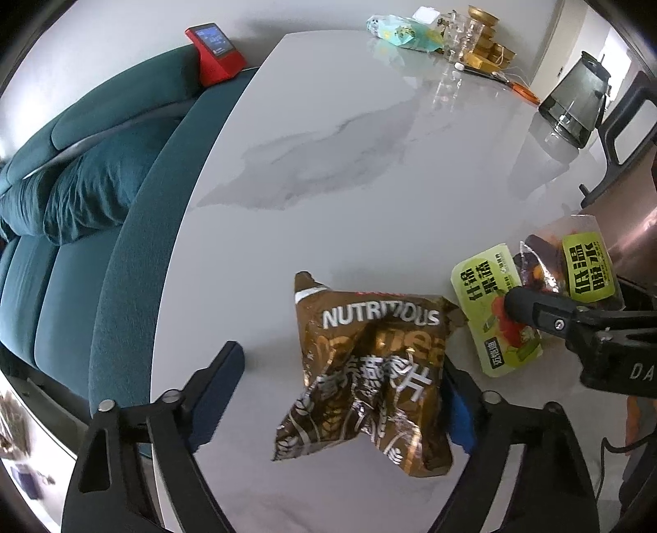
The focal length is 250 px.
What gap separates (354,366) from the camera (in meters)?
0.09

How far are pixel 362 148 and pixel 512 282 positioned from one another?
0.15 m

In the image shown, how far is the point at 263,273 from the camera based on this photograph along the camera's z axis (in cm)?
13.6

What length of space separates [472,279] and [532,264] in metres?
0.04

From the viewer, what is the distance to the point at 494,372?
0.10 metres

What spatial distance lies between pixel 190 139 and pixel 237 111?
235 millimetres

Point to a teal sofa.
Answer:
[82, 184]

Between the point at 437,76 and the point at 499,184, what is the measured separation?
0.28 m

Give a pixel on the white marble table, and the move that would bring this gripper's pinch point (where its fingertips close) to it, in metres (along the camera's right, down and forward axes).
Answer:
(349, 163), offset (0.015, -0.119, 0.047)

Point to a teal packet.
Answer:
[393, 29]

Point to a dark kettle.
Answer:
(575,102)

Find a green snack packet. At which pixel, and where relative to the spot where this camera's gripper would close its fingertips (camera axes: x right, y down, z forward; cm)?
(492, 311), offset (8.1, -1.7, -2.6)

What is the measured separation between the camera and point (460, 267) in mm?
116

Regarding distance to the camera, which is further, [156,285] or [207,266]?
[156,285]

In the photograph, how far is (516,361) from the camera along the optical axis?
0.10 meters

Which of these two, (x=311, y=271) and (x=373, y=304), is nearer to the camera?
(x=373, y=304)

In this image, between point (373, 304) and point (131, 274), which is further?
point (131, 274)

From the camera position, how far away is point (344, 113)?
21.0 cm

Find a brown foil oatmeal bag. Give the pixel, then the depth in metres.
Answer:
(369, 376), 0.085 metres

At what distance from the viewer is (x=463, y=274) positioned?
0.376 ft

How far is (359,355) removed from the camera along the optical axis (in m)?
0.09

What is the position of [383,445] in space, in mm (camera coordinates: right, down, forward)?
(20, 64, 78)

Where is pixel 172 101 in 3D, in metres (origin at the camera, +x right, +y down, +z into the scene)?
(-0.423, -0.472, 0.456)
